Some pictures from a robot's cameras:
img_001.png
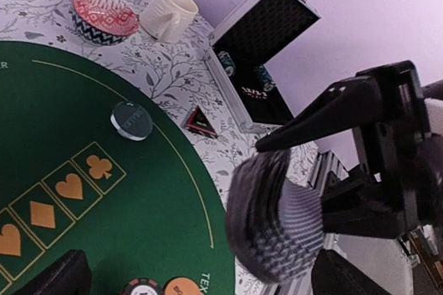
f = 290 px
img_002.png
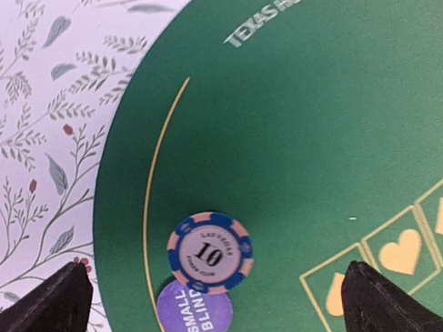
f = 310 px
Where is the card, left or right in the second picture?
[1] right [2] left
1
